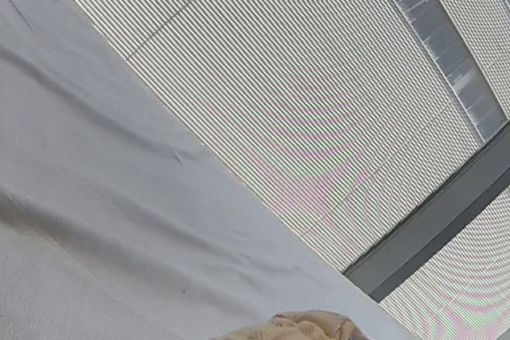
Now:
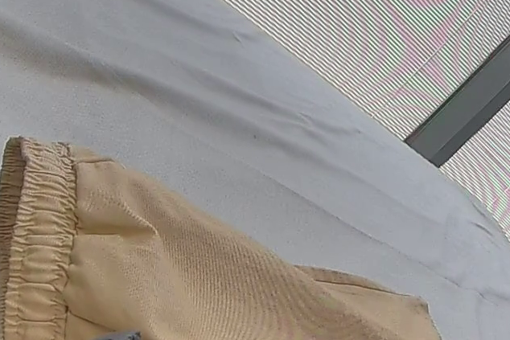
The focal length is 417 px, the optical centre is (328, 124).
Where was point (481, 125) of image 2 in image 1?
[422, 259]
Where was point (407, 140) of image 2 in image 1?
[346, 272]
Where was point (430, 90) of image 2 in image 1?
[372, 219]
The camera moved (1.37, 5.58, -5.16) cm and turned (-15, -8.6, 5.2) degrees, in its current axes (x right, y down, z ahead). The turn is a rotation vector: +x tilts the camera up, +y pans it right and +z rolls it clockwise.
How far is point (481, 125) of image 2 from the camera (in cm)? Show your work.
In image 1: (422, 259)
Lens distortion: too large to triangulate
Estimated depth ≈ 142.6 cm
